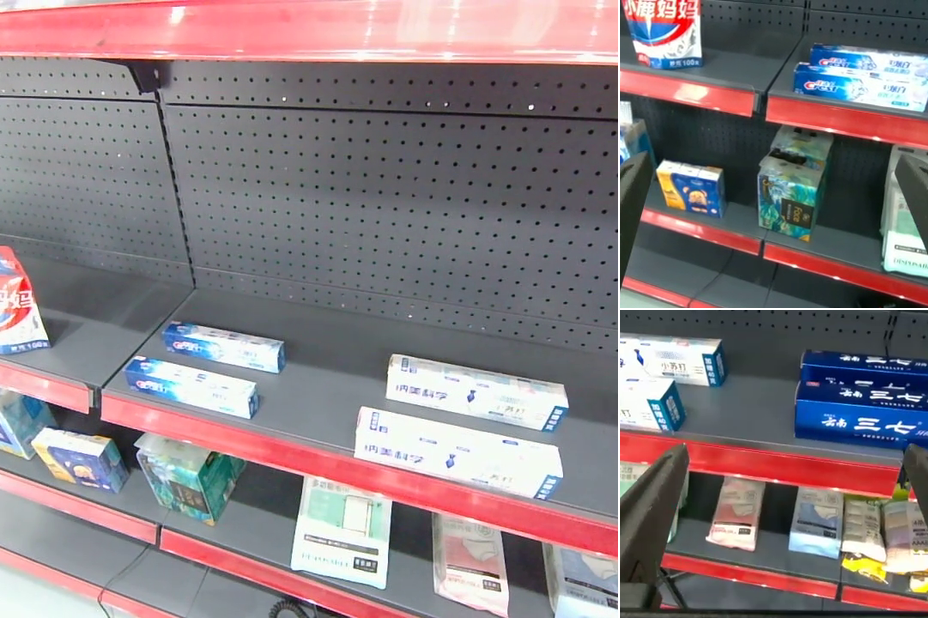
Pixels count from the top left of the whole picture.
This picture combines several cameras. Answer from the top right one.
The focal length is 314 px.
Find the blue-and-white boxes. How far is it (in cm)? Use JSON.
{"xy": [862, 86], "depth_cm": 46.6}
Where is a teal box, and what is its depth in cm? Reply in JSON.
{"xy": [788, 191], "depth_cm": 66.9}
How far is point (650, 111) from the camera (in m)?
0.97
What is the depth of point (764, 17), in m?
0.70
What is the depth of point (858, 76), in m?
0.47
